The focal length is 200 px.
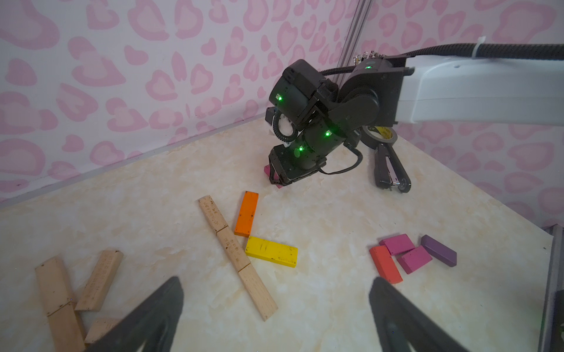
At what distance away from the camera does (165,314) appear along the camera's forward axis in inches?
3.20

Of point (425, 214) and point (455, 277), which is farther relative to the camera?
point (425, 214)

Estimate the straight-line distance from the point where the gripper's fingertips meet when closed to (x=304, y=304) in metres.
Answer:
0.262

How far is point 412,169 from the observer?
552 mm

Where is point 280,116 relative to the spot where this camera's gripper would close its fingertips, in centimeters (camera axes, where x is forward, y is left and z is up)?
(18.2, -0.5, 12.8)

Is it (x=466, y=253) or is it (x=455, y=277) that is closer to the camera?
(x=455, y=277)

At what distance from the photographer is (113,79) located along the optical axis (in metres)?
0.366

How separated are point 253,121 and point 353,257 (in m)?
0.446

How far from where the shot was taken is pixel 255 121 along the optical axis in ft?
1.935

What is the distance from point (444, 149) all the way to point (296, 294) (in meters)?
0.635

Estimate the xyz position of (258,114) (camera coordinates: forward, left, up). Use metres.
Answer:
(0.636, 0.056, 0.181)

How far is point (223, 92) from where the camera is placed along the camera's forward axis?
0.521m

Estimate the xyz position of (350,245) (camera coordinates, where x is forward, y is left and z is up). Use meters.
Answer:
(0.385, -0.145, -0.130)

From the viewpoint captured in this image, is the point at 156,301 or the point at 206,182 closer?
the point at 156,301

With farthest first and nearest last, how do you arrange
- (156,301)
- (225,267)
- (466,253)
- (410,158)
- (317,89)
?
(410,158) → (466,253) → (225,267) → (317,89) → (156,301)

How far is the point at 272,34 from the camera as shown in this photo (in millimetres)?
512

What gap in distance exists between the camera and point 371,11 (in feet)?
2.075

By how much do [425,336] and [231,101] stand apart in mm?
574

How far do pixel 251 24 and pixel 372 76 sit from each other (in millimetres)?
389

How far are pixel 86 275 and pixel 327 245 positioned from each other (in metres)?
0.394

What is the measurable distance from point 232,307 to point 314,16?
68.4 centimetres

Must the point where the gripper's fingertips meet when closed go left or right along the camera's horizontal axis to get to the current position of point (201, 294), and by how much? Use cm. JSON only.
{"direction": "left", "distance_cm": 11.5}

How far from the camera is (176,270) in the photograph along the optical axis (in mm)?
318

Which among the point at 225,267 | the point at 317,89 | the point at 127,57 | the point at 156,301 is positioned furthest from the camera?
the point at 127,57

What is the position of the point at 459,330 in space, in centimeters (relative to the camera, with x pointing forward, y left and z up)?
(31.8, -29.7, -23.6)

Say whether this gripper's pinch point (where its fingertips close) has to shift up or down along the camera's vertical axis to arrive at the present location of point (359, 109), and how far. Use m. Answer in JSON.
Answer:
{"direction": "up", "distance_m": 0.114}

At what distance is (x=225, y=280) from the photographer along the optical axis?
31.8cm
